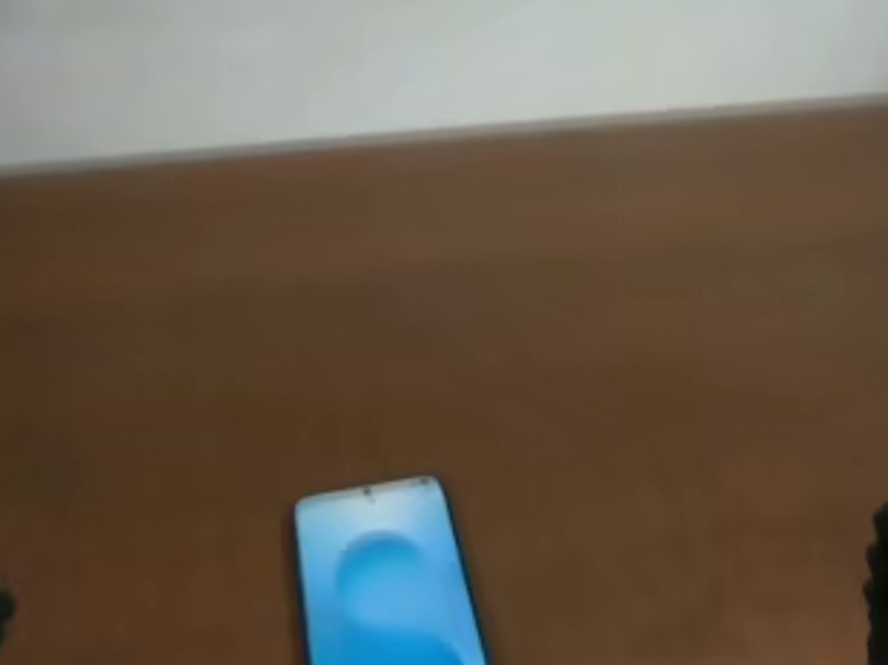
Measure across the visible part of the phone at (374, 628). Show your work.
Actual size: about 7.2 cm
Endpoints: (308, 638), (473, 614)
Size in pixels = sqrt((473 - 308)^2 + (638 - 614)^2) = 167 px
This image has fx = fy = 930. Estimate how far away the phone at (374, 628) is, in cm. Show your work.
Distance from the camera = focal length * actual size / size in pixels = 930 * 7.2 / 167 = 40.1 cm
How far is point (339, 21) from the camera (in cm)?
64.5
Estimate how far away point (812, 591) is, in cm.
42.4
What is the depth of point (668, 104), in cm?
73.5
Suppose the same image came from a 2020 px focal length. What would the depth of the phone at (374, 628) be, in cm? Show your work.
Distance from the camera = focal length * actual size / size in pixels = 2020 * 7.2 / 167 = 87.1 cm
